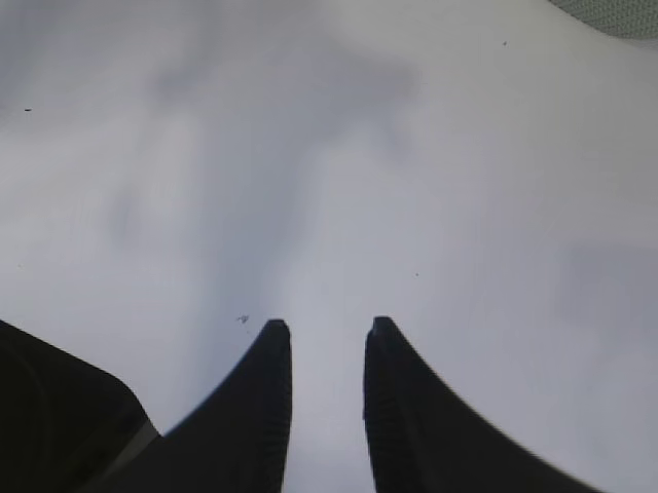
true distance the point at (449,102) to the point at (644,91) (cm) ... 14.1
measured depth of the point at (515,403) (cm) ... 36.2
range to the point at (449,125) (cm) ... 35.1
measured depth of the point at (547,370) (cm) ... 36.3
measured depth of the point at (644,91) (cm) ... 36.2
the point at (60,222) camera range (cm) ... 33.1
distance between the point at (60,222) and the point at (515,403) (cm) ... 33.5
